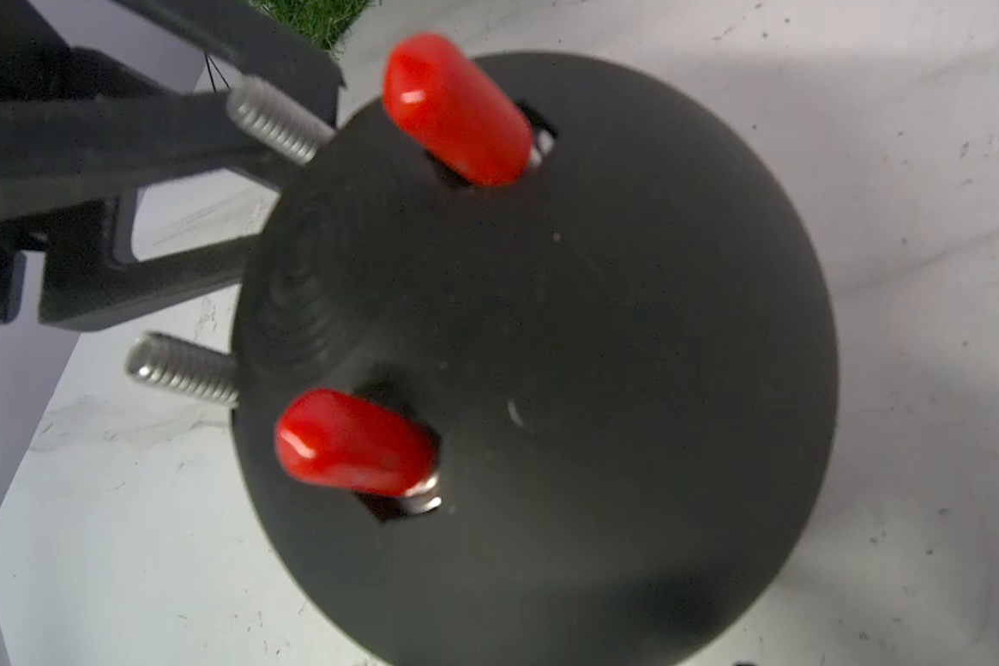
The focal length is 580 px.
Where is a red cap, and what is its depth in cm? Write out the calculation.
Location: (449, 107)
Edges: (392, 53), (521, 173)
Apparent size = √((521 − 392)² + (173 − 53)²) = 176 px
True size ≈ 2.2 cm
Distance from the camera = focal length × true size / apparent size = 580 × 2.2 / 176 = 7.2 cm
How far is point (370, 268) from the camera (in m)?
0.086
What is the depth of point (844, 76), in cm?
17.3
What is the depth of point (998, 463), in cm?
13.0
